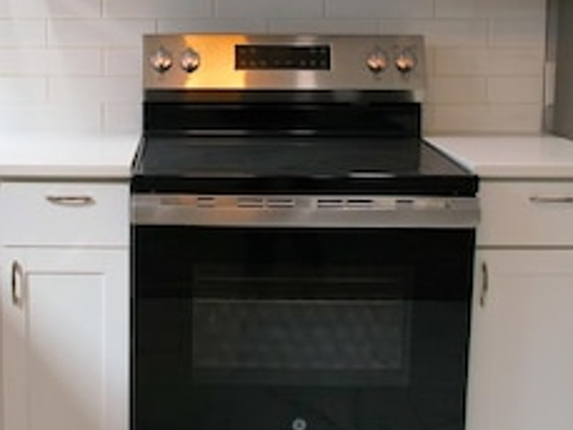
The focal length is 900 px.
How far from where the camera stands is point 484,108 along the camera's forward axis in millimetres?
2659

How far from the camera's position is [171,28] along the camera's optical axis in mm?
2500

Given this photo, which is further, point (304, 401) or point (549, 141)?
point (549, 141)

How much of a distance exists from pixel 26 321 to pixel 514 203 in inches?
45.8

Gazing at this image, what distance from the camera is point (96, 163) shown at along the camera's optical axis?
201 cm

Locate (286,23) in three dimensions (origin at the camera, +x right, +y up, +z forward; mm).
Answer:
(-3, 544, 2516)

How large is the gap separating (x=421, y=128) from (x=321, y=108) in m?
0.29

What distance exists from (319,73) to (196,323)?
82cm

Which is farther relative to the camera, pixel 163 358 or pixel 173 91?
pixel 173 91

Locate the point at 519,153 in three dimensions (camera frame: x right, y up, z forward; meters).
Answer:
(0.56, 0.16, 2.28)

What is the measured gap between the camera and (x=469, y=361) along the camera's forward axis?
217 cm

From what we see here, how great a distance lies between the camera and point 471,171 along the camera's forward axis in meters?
2.09

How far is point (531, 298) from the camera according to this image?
7.21 ft

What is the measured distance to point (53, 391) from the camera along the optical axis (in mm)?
2094

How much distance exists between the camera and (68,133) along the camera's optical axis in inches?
97.1

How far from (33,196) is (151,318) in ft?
1.27

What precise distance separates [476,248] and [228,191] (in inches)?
23.5

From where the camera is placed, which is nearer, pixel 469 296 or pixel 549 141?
pixel 469 296

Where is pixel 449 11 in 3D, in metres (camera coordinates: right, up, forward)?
(0.46, 0.59, 2.59)

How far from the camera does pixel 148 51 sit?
2403 mm

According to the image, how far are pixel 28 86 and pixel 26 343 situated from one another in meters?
0.81
